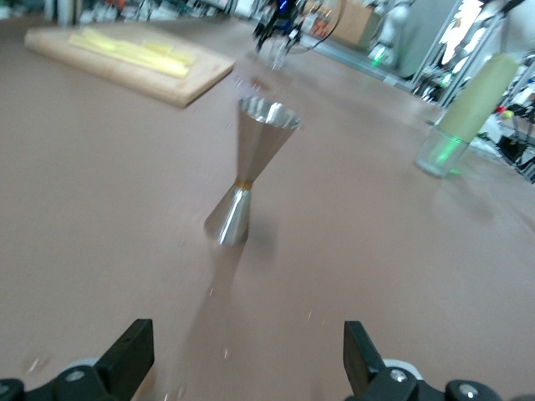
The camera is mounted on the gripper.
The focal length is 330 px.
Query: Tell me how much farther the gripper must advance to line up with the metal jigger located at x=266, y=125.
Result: 5.7 cm
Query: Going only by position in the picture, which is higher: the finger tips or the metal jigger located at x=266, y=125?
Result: the metal jigger located at x=266, y=125
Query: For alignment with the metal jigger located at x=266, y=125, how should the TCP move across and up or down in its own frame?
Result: right by 0.7 cm, then up by 10.9 cm
